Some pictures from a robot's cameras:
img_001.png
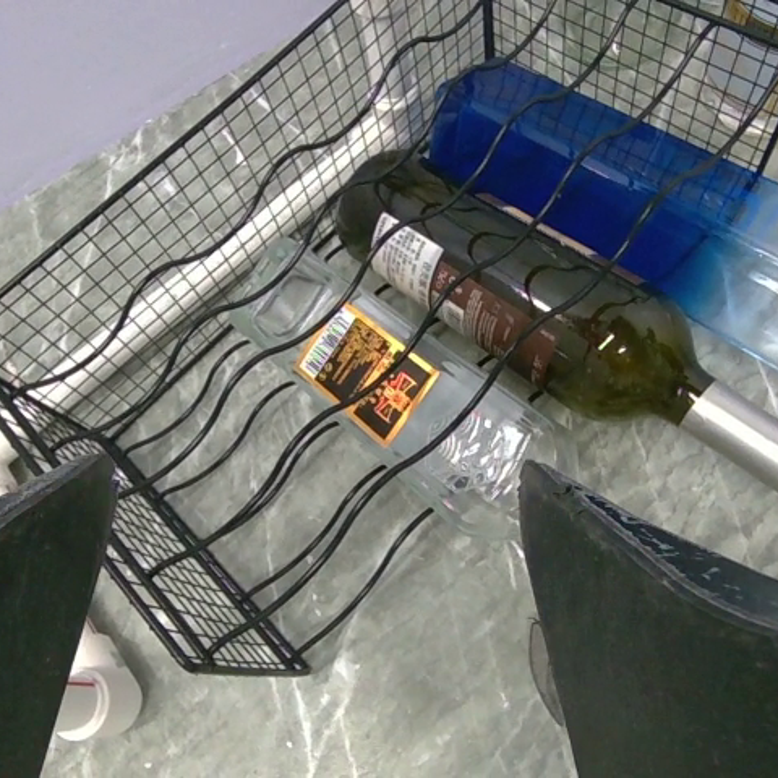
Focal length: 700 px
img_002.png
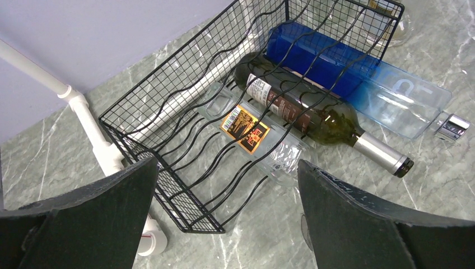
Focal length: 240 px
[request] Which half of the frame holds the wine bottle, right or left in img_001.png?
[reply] right
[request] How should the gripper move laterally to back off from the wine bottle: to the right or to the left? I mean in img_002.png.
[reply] left
